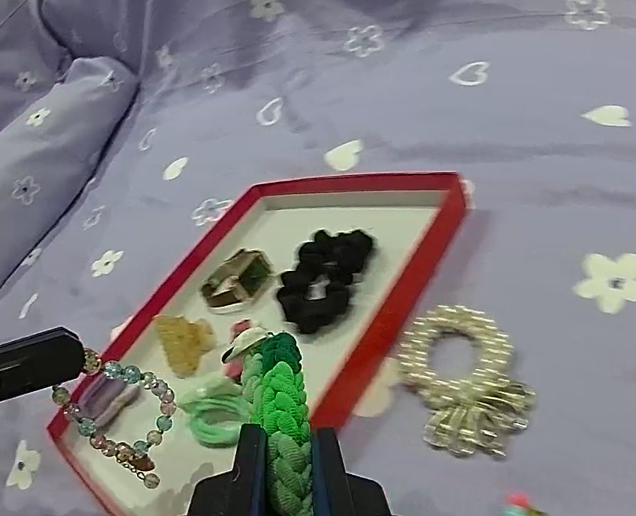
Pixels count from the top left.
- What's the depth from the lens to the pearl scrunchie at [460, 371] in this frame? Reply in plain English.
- Relative to the camera, the pearl scrunchie at [460, 371] sits at a depth of 21.9 cm.
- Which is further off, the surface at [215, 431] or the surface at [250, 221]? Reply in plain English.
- As for the surface at [215, 431] and the surface at [250, 221], the farther away is the surface at [250, 221].
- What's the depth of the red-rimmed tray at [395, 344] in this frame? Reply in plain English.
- From where the picture was taken, the red-rimmed tray at [395, 344] is about 24.8 cm away.
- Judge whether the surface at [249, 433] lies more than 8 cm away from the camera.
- Yep.
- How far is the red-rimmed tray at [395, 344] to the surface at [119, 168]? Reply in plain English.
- Measured in 3D, the distance from the red-rimmed tray at [395, 344] to the surface at [119, 168] is 57.2 cm.
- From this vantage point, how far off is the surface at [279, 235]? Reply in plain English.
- The camera sees the surface at [279, 235] at a depth of 39.1 cm.
